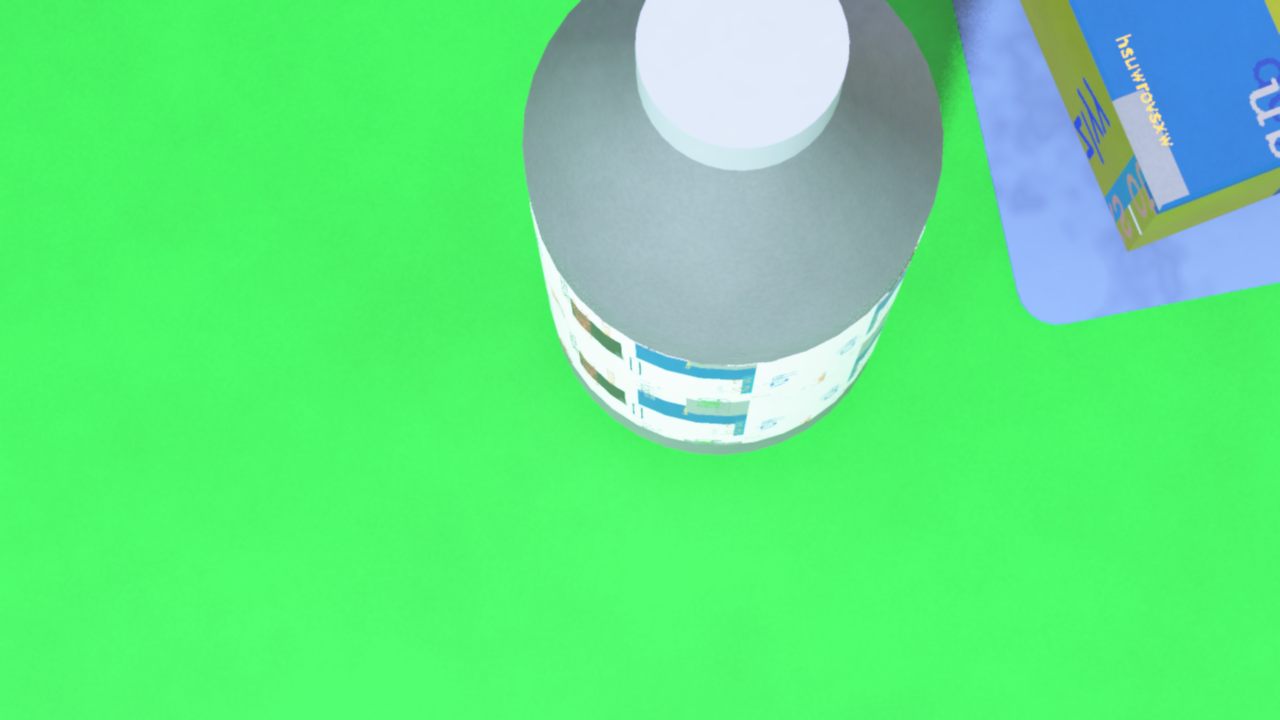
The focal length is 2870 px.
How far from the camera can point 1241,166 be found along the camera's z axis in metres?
0.539

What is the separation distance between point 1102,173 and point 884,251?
13.7cm

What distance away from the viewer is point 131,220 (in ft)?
1.903

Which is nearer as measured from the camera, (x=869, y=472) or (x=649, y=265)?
(x=649, y=265)

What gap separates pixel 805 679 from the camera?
563mm

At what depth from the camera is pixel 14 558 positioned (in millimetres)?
568

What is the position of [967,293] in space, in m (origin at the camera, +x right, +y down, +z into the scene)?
(0.066, -0.013, 0.576)

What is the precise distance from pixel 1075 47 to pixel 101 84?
0.196 meters

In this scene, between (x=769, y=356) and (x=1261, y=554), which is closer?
(x=769, y=356)

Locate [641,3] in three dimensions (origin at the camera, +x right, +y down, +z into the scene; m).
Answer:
(0.000, -0.054, 0.438)

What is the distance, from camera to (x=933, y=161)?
451mm

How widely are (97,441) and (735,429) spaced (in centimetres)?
13.1

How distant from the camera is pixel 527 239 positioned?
1.899 feet

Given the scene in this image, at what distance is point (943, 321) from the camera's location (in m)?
0.575

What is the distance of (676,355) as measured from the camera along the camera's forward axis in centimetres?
46.5

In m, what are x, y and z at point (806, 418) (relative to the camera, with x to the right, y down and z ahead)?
(0.032, 0.011, 0.552)

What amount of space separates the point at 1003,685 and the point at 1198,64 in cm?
12.6

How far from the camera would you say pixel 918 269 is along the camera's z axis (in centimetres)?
57.7

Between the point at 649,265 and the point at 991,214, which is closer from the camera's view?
the point at 649,265

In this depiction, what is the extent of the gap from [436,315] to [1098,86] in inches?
5.45

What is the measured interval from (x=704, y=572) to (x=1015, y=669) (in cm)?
6.4
